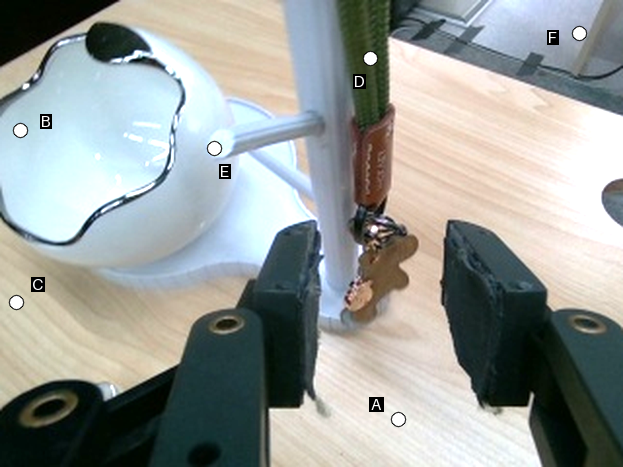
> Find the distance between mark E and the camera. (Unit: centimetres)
about 10.3 cm
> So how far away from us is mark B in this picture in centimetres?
about 25.7 cm
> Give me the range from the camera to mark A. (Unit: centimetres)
about 21.3 cm
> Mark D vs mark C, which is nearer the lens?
mark D
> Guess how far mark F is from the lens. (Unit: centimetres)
about 139.6 cm
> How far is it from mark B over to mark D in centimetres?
about 24.1 cm
